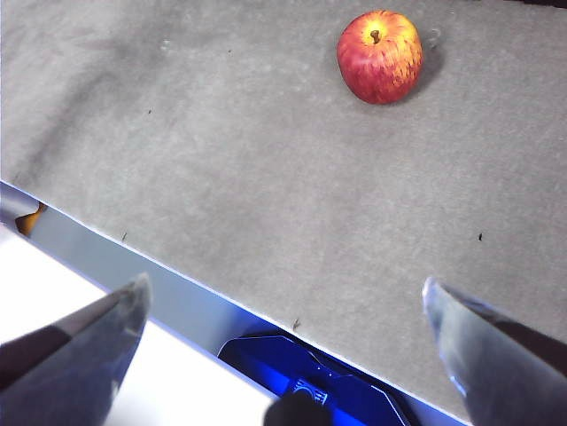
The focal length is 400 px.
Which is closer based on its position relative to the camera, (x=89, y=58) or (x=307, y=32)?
(x=307, y=32)

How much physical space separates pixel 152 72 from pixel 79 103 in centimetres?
11.6

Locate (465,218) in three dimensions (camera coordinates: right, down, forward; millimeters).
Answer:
(139, 6, 319)

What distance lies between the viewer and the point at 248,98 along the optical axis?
1.442 ft

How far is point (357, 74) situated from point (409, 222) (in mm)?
133

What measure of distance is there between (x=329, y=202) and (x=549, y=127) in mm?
188

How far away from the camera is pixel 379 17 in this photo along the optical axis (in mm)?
339

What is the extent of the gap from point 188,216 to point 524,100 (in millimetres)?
326

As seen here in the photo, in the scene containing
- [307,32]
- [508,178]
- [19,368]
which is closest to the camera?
[19,368]

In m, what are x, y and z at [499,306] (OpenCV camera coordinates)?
(0.151, 0.069, 0.290)

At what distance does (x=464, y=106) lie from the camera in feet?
1.156

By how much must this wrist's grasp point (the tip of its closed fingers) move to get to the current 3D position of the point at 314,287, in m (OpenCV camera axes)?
(0.021, 0.039, 0.208)

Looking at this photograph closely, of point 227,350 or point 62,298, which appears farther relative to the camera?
point 227,350

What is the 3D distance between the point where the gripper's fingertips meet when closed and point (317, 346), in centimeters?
20.3

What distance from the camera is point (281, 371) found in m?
0.980

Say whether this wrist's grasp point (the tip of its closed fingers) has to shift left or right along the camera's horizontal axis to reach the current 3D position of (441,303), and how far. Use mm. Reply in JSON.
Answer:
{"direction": "right", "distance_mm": 46}

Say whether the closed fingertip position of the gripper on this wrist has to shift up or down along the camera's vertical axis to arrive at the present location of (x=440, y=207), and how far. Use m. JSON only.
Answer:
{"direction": "up", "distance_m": 0.030}

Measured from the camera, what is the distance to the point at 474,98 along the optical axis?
1.155ft

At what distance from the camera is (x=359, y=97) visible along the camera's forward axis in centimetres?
37.3

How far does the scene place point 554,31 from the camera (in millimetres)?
349

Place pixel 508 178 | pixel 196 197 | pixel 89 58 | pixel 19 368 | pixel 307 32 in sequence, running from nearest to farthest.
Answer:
pixel 19 368 < pixel 508 178 < pixel 196 197 < pixel 307 32 < pixel 89 58

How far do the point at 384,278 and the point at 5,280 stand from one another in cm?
44.4

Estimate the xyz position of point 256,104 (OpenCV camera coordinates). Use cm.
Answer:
(-3.7, -11.6, 43.2)

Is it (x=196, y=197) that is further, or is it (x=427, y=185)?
(x=196, y=197)

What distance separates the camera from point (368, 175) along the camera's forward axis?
1.185 feet

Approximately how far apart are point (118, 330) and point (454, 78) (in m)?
0.358

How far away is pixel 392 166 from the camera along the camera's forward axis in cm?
35.6
